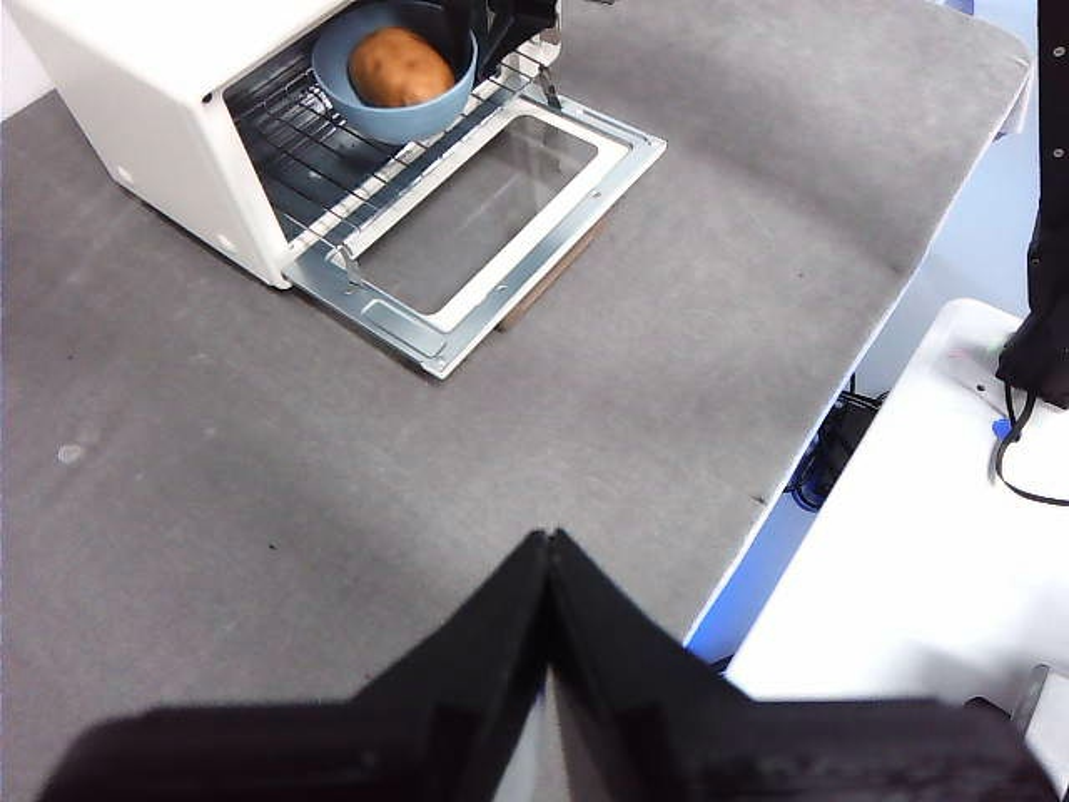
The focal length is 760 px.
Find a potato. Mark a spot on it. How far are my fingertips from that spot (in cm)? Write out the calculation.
Where the fingertips would meet: at (553, 584), depth ≈ 12.3 cm
Potato: at (395, 71), depth ≈ 54.1 cm
Ahead = object depth − fingertip depth = 54.1 − 12.3 = 41.8 cm
Right of the fingertips ≈ -10.9 cm
Down from the fingertips ≈ -26.5 cm
Straight-line distance = √(ahead² + right² + down²) = √(41.8² + (-10.9)² + (-26.5)²) = 50.7 cm
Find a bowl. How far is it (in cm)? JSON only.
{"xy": [410, 124], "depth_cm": 54.5}
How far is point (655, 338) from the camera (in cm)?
59.0
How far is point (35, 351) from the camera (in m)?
0.585
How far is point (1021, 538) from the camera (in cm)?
49.7
